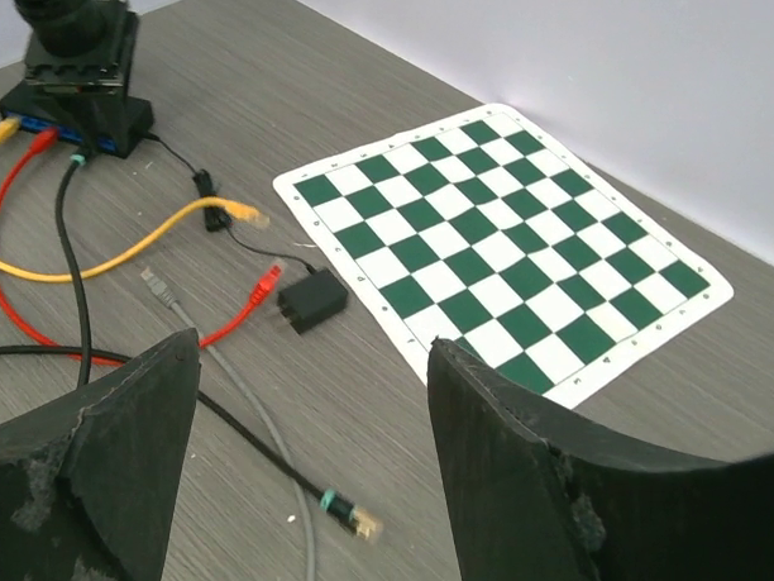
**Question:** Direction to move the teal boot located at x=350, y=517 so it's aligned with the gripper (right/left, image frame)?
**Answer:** left

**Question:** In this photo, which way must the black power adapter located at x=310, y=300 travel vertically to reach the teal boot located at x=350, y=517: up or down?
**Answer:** down

